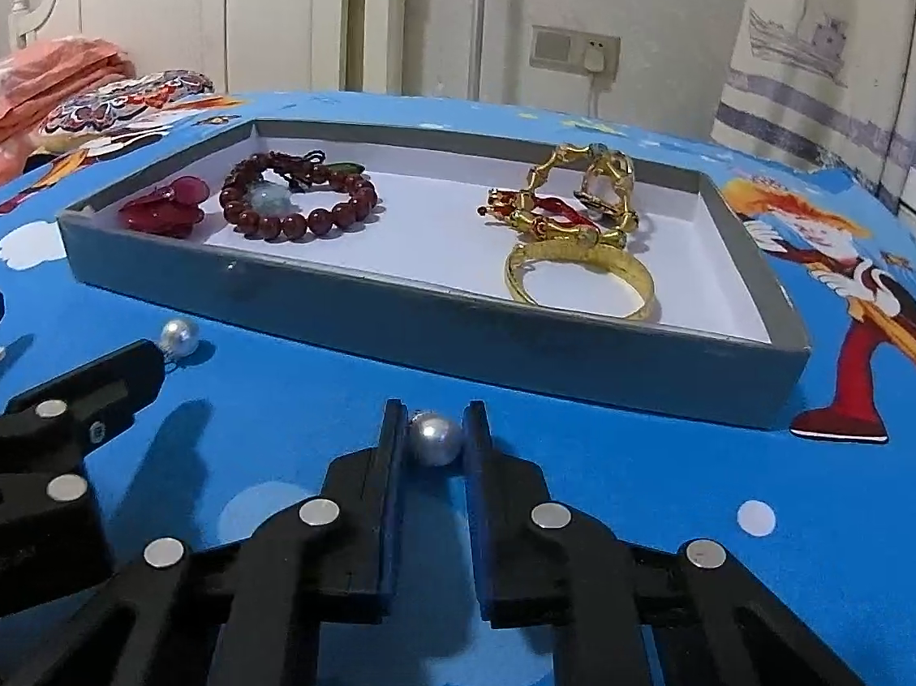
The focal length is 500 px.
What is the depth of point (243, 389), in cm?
14.4
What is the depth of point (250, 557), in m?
0.06
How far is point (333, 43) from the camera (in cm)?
94.8
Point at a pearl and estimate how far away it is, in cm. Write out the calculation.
Location: (437, 439)
Endpoints: (436, 413), (436, 466)
Apparent size = 466 − 413 = 53 px
True size ≈ 1.3 cm
Distance from the camera = focal length × true size ÷ apparent size = 500 × 1.3 ÷ 53 = 12.3 cm
